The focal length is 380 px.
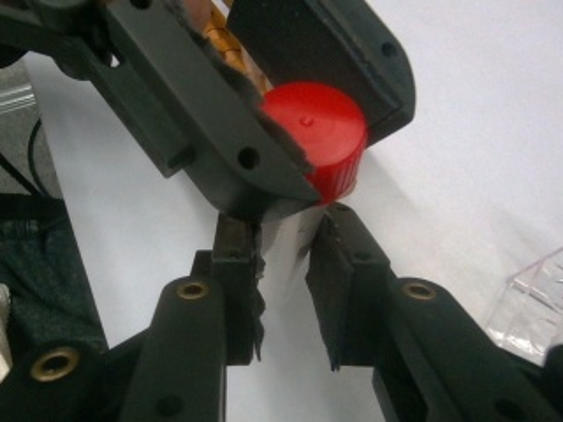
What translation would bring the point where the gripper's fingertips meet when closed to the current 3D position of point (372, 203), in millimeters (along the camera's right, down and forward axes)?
(58, -11, 135)

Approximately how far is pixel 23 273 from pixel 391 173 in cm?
26.9

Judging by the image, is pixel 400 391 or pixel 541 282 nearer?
pixel 400 391

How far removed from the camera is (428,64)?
12.68 inches

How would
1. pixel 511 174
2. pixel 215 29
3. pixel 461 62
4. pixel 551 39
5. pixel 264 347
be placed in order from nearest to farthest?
1. pixel 264 347
2. pixel 511 174
3. pixel 215 29
4. pixel 461 62
5. pixel 551 39

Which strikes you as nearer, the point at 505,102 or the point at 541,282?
the point at 541,282

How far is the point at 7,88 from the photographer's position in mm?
1110

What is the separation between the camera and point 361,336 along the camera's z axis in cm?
8.0

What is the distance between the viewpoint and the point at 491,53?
33.6cm

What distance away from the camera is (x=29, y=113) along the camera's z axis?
108.5 centimetres

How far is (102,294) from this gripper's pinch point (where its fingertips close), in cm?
13.7

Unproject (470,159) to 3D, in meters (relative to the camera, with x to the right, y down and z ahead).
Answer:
(0.128, -0.035, 0.273)

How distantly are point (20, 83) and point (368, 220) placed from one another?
1309 mm

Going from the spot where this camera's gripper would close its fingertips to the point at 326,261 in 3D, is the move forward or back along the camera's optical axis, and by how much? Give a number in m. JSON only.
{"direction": "back", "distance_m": 0.024}

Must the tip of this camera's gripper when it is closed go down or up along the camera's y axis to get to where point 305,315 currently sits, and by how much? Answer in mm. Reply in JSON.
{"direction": "down", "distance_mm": 50}

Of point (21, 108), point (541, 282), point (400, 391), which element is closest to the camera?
point (400, 391)

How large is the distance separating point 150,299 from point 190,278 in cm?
14.3

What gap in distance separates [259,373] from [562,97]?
0.308 m

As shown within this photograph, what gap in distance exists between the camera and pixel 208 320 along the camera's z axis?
0.205 ft

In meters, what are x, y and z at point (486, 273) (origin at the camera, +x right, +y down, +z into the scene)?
(0.117, 0.036, 0.230)

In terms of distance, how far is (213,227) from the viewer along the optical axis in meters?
0.229

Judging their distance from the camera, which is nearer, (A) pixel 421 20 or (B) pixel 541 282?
(B) pixel 541 282

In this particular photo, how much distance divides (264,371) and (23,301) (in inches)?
6.91

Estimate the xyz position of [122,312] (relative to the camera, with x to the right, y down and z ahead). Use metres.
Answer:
(-0.085, 0.054, 0.198)

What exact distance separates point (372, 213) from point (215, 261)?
0.182 m

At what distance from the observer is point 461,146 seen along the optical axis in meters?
0.278

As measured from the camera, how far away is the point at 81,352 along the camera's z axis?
0.183ft
